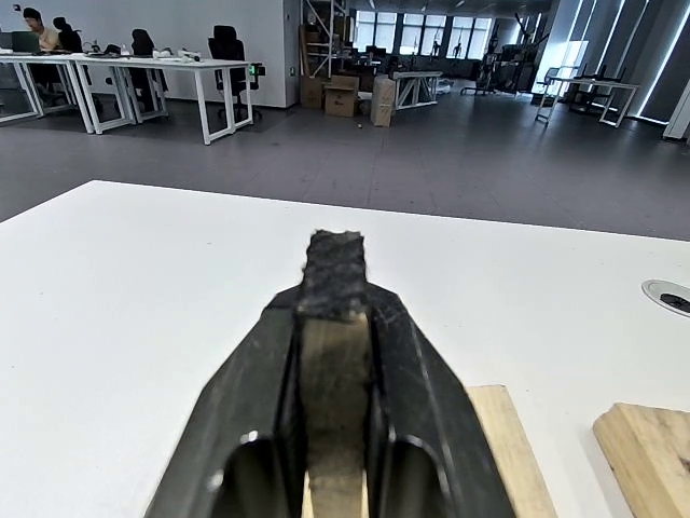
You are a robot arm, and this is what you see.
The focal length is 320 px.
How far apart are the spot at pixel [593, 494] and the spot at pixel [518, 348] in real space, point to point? Approx. 98 mm.
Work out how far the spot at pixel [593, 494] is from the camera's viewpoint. Approx. 162 mm.
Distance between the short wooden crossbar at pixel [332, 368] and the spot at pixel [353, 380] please Approx. 5 mm.
